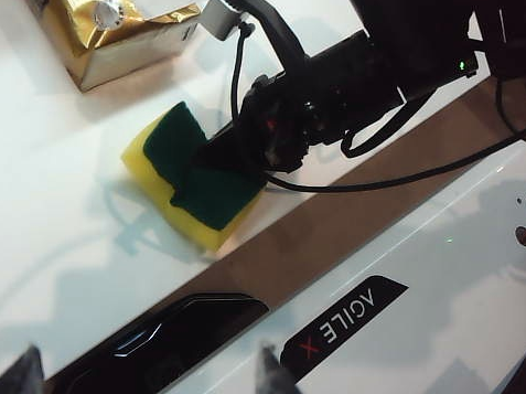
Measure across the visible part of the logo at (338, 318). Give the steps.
True size: about 2.6 cm
Endpoints: (330, 308), (352, 334)
Size in the image = sqrt((352 - 330)^2 + (334 - 308)^2) = 34 px
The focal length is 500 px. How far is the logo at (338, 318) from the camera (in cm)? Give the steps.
Depth = focal length * true size / size in the image = 500 * 2.6 / 34 = 38.2 cm
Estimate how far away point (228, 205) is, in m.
0.368
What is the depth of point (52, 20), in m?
0.365
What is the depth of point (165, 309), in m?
0.361
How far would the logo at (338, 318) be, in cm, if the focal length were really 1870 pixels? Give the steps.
Depth = focal length * true size / size in the image = 1870 * 2.6 / 34 = 143.0 cm
